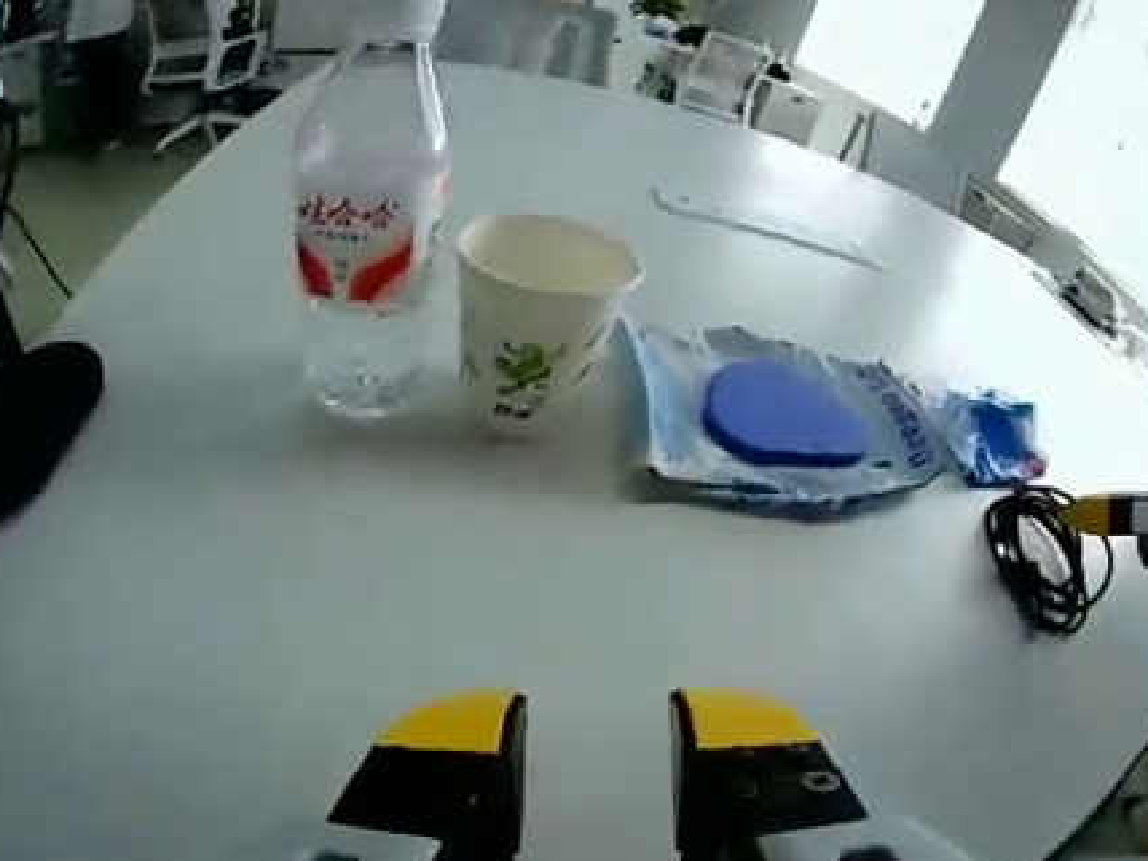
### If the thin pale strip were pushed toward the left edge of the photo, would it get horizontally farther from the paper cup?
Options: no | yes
no

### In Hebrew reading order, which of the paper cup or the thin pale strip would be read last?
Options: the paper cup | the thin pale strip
the paper cup

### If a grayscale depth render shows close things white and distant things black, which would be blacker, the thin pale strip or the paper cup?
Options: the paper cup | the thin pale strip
the thin pale strip

